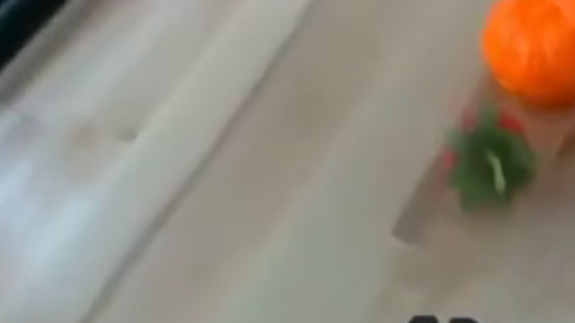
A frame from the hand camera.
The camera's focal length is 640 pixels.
the depth at pixel [107, 221]? Answer in a sentence. It's 28.8 centimetres away.
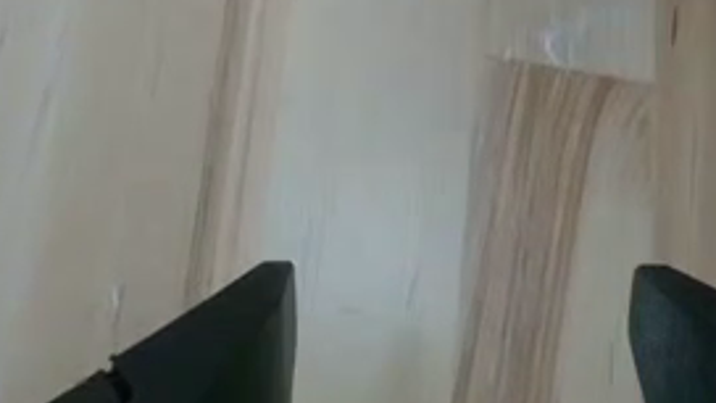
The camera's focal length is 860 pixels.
the depth at pixel [288, 69]? Answer in a sentence. It's 18.5 centimetres away.
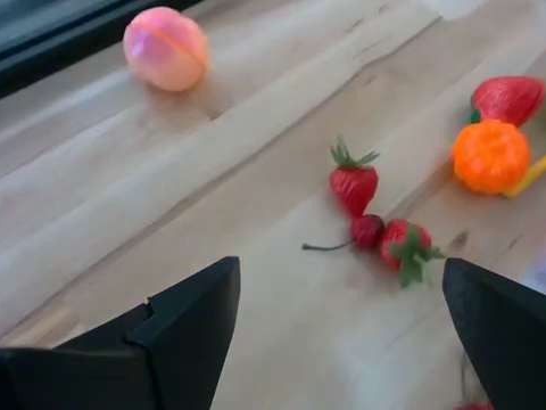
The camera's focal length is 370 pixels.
the depth at pixel [330, 52]? Answer in a sentence. It's 30.1 centimetres away.
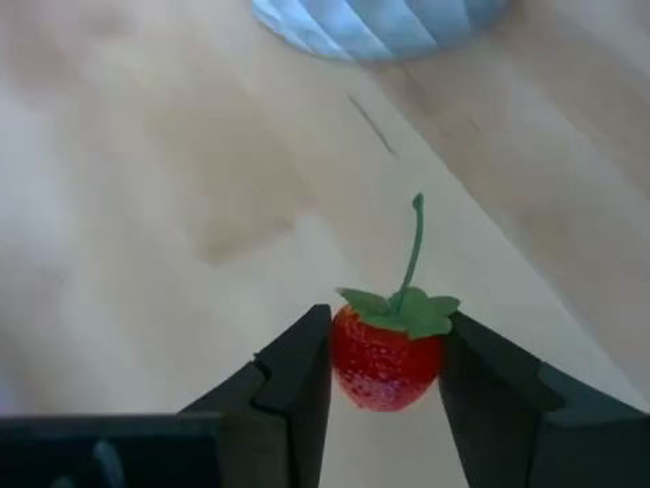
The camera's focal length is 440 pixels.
the depth at pixel [348, 191]? Answer in a sentence. It's 15.3 centimetres away.
